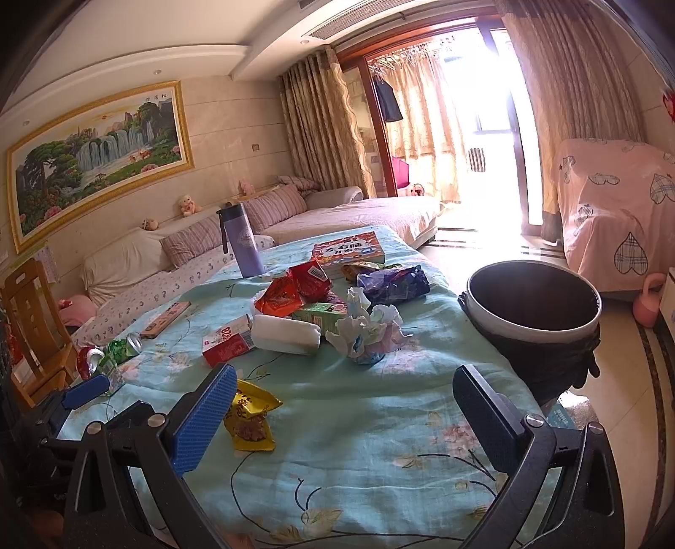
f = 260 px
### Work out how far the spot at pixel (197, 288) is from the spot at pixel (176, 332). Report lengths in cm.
21.1 cm.

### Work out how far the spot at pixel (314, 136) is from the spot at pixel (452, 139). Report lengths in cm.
188.8 cm.

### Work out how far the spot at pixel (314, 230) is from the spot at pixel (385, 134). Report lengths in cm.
148.7 cm.

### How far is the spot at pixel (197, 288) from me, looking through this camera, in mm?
643 mm.

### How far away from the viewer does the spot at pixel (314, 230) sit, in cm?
172.5 cm.

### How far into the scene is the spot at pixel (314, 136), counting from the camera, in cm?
255.7 cm.

